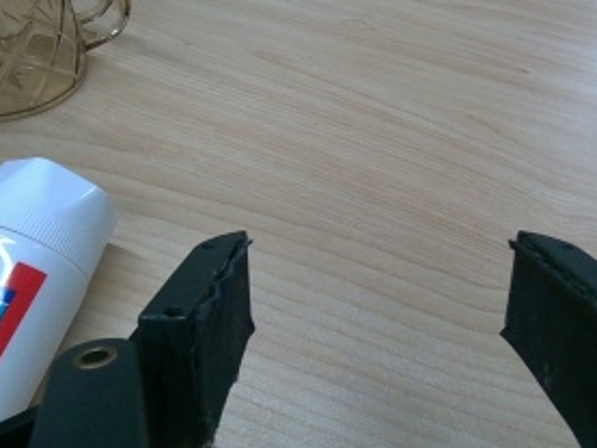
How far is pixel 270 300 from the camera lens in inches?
6.28

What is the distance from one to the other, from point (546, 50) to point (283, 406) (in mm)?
257

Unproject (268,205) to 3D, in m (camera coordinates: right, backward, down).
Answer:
(-0.011, -0.186, -0.007)

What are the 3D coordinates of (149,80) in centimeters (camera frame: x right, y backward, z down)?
(-7.1, -23.4, -6.9)

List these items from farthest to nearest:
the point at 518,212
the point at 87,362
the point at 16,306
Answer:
the point at 518,212
the point at 16,306
the point at 87,362

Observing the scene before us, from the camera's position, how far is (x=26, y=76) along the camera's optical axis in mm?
206

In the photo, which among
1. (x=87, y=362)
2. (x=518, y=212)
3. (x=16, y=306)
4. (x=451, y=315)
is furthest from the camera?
(x=518, y=212)

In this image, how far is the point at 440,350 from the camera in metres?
0.149

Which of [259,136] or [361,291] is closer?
[361,291]

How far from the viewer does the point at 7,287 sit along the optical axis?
122mm

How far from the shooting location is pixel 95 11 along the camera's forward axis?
9.77 inches

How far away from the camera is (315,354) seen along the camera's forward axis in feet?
0.484

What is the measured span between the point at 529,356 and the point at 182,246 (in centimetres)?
12.2

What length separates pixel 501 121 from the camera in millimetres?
225

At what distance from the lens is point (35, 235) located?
0.131 meters

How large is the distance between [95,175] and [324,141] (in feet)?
0.312

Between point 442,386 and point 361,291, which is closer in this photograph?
point 442,386

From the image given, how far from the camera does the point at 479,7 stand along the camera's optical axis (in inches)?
11.82

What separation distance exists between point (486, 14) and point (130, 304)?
0.276 metres

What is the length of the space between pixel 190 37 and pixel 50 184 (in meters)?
0.150

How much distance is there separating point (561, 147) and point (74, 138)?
0.220 meters

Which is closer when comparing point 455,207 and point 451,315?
point 451,315

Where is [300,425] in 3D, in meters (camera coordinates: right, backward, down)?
(0.001, -0.134, 0.058)
